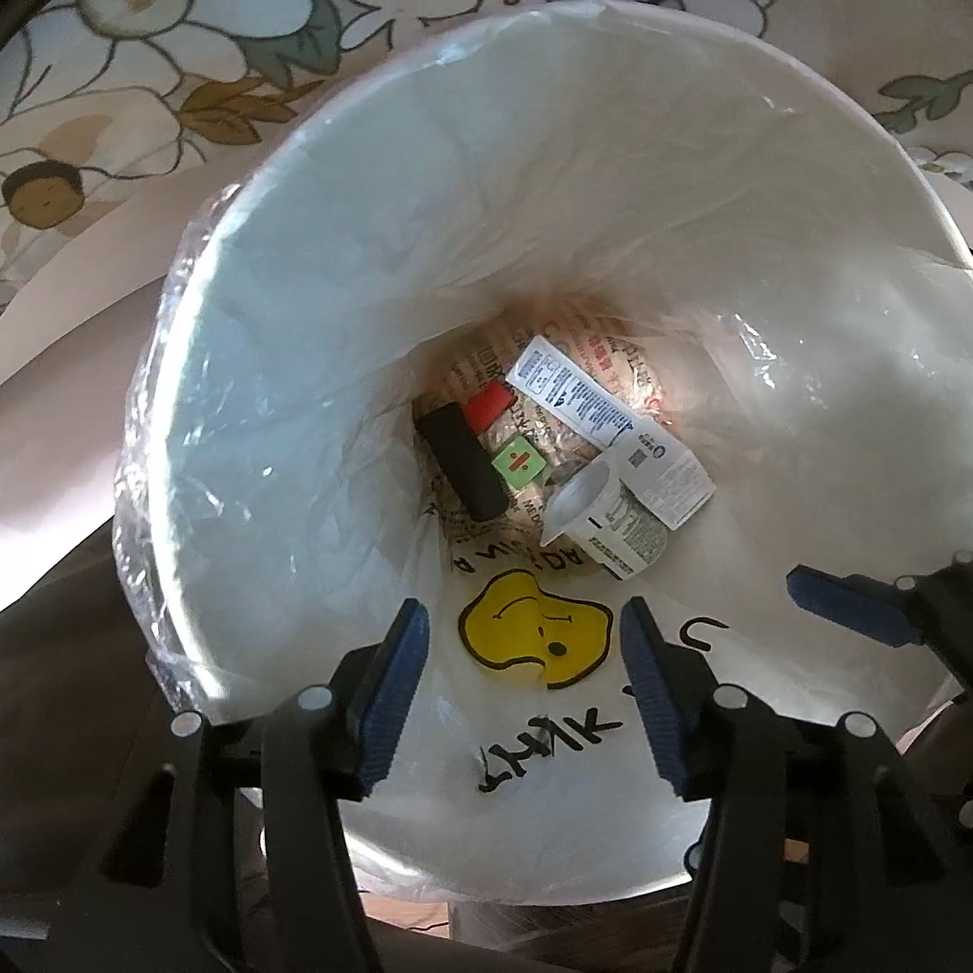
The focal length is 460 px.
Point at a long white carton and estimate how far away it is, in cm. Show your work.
Location: (609, 427)
Endpoints: (524, 348), (700, 507)
Size in pixels = √((700 − 524)² + (507 − 348)²) = 237 px
Actual size ≈ 15.3 cm
Depth = focal length × actual size / size in pixels = 460 × 15.3 / 237 = 29.7 cm
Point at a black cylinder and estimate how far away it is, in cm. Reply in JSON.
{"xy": [461, 468], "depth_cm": 31.8}
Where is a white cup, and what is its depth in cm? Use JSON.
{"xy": [609, 521], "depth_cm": 26.9}
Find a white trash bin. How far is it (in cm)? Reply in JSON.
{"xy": [920, 420], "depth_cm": 11.9}
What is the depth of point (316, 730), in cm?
6.6
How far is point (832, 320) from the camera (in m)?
0.13
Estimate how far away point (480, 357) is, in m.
0.31
